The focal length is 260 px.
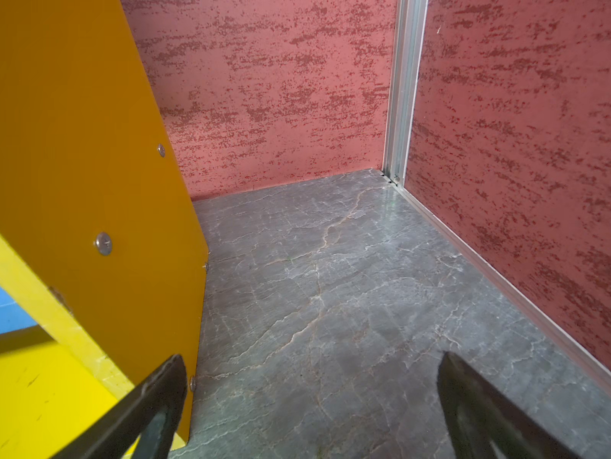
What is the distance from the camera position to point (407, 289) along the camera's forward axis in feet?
0.858

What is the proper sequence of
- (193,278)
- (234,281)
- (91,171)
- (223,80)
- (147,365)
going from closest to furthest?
(91,171) < (147,365) < (193,278) < (234,281) < (223,80)

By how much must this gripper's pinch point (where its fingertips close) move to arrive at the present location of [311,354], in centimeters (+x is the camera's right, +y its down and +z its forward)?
(0.3, 4.9, 12.3)

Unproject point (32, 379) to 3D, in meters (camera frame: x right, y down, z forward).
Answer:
(-0.219, 0.112, 0.210)

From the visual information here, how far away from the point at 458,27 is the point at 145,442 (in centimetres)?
45.3

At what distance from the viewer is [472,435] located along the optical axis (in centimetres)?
8.0

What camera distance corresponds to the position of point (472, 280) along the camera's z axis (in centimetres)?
26.1

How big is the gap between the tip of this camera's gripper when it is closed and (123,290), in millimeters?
107

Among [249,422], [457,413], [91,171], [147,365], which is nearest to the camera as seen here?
[457,413]

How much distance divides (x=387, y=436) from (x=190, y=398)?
14.3 cm

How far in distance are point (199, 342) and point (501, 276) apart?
36.1 centimetres

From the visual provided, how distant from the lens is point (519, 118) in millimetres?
269

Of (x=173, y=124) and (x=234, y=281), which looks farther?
(x=173, y=124)

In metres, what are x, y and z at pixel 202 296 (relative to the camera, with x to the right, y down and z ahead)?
(-0.108, 0.065, 0.274)

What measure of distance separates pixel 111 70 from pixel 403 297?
287 millimetres

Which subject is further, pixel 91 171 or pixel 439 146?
pixel 439 146

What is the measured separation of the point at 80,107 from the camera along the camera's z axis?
12.7 centimetres

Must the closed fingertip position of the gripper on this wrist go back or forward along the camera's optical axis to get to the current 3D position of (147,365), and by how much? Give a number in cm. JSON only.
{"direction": "forward", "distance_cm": 5.1}

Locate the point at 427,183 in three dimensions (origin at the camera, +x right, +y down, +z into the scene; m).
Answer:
(0.210, -0.075, 0.440)

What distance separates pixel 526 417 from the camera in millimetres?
66

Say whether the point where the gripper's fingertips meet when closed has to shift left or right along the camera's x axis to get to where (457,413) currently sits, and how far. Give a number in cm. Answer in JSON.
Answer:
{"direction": "right", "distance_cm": 4.8}

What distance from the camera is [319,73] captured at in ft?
1.326

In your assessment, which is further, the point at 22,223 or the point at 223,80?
the point at 223,80

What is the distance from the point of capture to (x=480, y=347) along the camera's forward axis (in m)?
0.210

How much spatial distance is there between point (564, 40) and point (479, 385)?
11.67 inches

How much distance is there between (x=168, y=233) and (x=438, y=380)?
0.205 m

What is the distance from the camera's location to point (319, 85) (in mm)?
414
